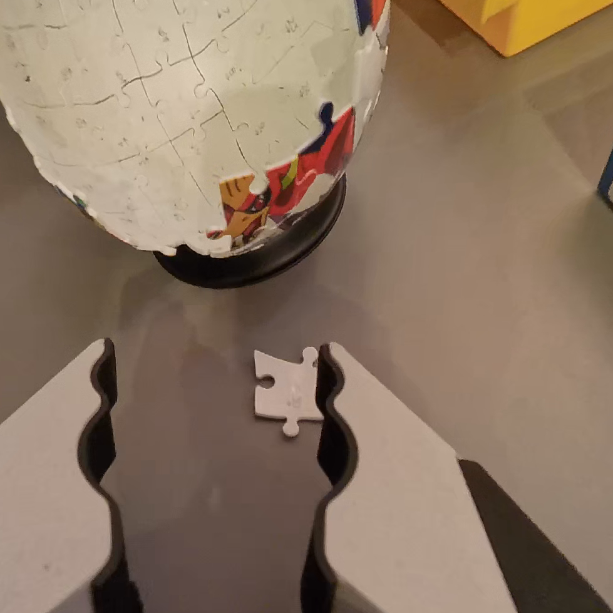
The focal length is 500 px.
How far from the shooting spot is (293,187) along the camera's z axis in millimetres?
158

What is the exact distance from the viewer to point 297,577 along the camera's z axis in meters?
0.149

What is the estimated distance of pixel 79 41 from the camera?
0.179m

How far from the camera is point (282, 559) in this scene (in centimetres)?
15.3

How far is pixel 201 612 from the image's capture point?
5.76 inches

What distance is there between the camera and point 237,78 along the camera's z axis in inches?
7.70

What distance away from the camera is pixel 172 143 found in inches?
7.55

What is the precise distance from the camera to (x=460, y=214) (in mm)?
215
